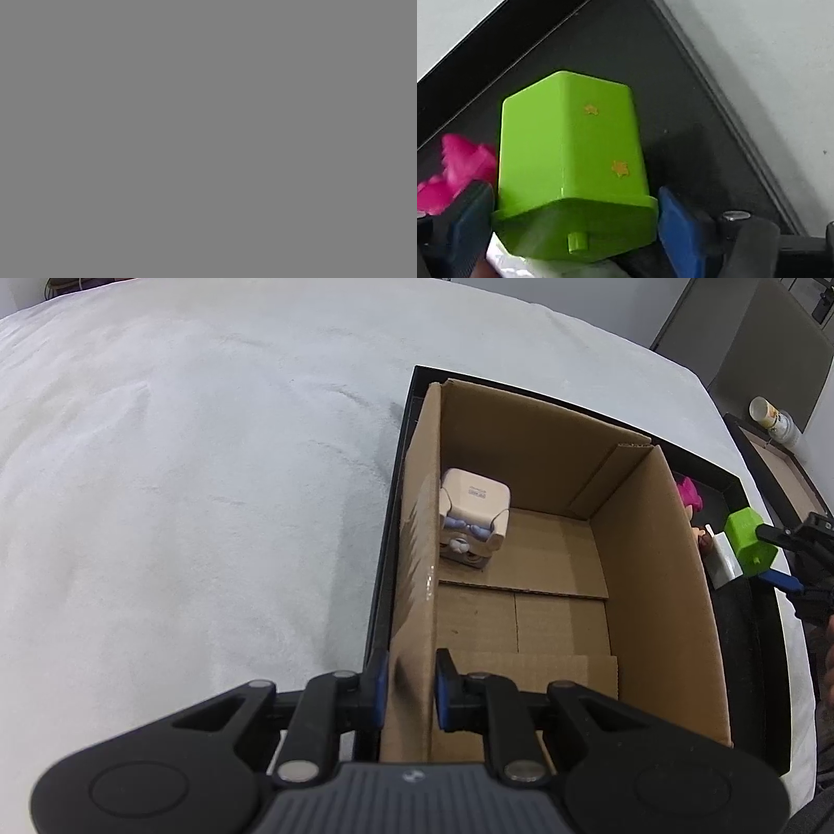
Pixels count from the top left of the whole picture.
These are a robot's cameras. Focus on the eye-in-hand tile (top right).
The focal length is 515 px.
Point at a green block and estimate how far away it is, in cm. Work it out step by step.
Pixel: (569, 160)
Edge pixels: (498, 163), (646, 173)
Apparent span = sqrt((646 - 498)^2 + (173 - 163)^2) = 148 px
True span ≈ 4.0 cm
Depth = focal length * true span / apparent span = 515 * 4.0 / 148 = 13.9 cm
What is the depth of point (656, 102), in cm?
20.9
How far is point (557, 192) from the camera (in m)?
0.122
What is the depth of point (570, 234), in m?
0.130
